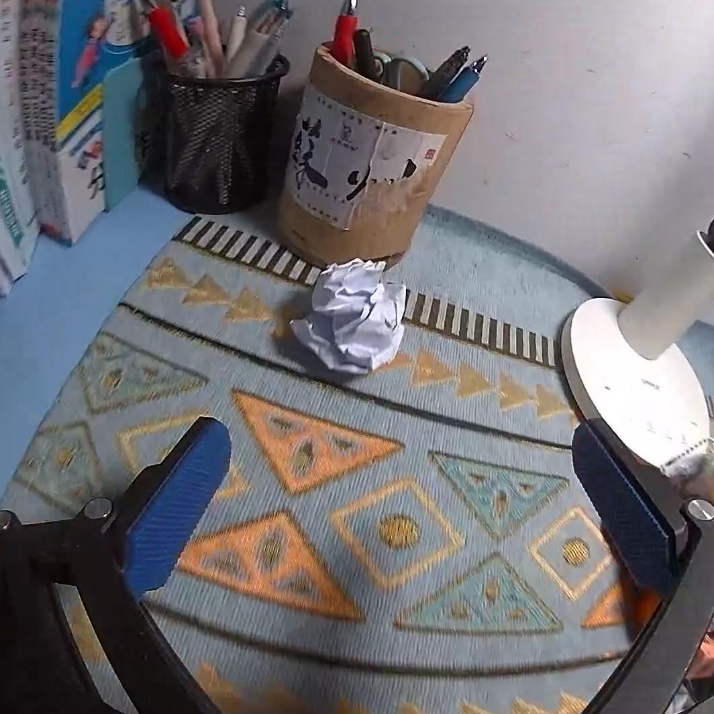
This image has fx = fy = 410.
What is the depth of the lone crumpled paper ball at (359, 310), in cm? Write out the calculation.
Actual size ≈ 5.9 cm
Edges: (326, 367), (386, 266)
Size in pixels = √((386 - 326)² + (367 - 266)²) = 117 px
Distance from the camera = focal length × actual size / size in pixels = 410 × 5.9 / 117 = 20.7 cm
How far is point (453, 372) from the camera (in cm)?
23.7
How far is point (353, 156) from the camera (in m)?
0.204
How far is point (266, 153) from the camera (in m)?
0.264
